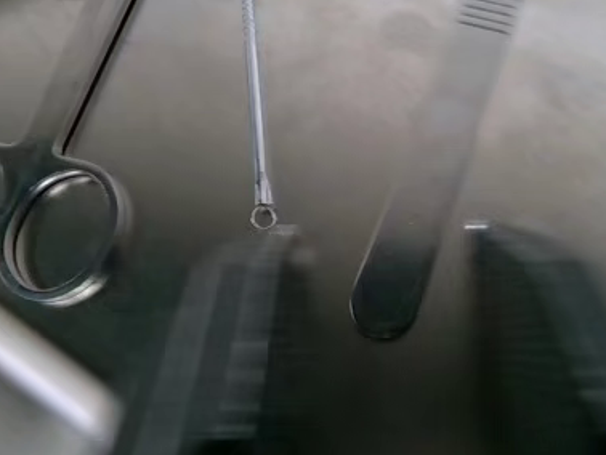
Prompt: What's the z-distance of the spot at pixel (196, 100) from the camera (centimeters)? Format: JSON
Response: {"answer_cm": 12.3}

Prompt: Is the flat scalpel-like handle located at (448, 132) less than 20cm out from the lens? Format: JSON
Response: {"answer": true}

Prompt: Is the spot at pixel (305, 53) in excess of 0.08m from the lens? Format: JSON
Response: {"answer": true}

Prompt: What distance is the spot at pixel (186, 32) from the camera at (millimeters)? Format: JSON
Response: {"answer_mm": 129}

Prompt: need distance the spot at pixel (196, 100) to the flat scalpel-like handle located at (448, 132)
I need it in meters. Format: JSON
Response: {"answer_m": 0.049}

